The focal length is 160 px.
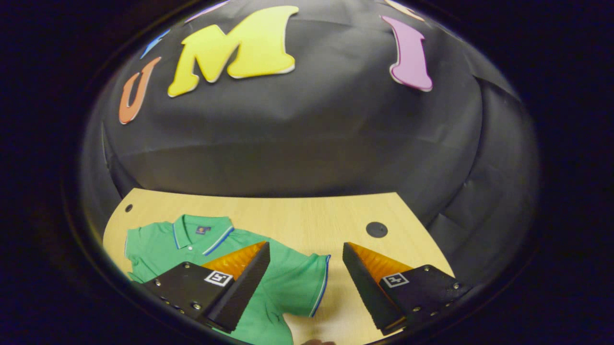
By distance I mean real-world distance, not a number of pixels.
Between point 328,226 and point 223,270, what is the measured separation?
0.265 meters

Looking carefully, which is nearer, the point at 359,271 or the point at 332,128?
the point at 359,271

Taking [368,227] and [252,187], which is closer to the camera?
[368,227]

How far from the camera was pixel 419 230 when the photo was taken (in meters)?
0.279

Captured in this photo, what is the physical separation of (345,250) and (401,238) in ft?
0.737

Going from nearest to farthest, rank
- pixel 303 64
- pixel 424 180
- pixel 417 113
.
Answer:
pixel 303 64 → pixel 417 113 → pixel 424 180

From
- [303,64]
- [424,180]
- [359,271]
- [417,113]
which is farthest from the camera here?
[424,180]

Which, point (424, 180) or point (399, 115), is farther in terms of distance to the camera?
point (424, 180)

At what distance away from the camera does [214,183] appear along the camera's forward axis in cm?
38.1

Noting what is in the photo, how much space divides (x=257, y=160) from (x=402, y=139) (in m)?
0.370

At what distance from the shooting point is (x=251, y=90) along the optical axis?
0.862 feet

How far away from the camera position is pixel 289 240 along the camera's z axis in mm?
284

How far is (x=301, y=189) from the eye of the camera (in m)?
0.409

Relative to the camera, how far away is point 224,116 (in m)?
0.283

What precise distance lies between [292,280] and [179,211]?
1.246ft

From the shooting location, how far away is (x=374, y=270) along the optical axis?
82 mm

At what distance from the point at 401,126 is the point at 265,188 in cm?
39.8

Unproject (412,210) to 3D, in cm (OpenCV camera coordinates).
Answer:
(39.8, 14.4, 47.8)

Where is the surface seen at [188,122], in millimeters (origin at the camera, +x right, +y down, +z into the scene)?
(-303, -154, 277)

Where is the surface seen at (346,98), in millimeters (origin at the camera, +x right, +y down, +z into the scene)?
(79, -186, 280)

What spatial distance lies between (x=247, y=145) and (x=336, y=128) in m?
0.204

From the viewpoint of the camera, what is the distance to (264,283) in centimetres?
19.4

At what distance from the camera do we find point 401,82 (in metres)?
0.246
